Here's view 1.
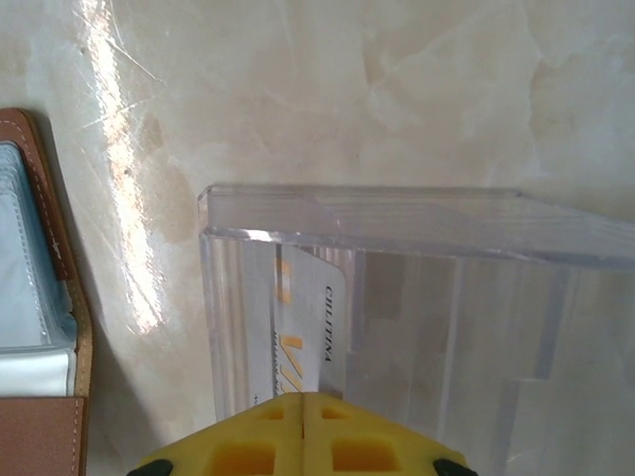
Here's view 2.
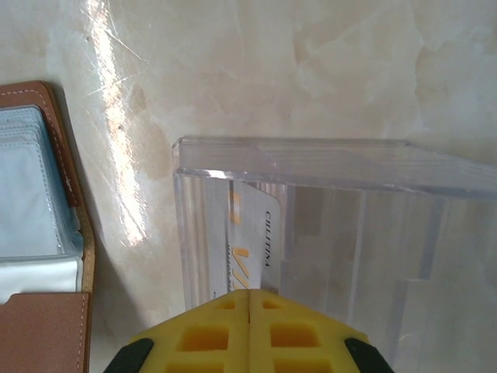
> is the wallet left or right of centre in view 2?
Left.
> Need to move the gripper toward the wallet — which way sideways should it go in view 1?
Left.
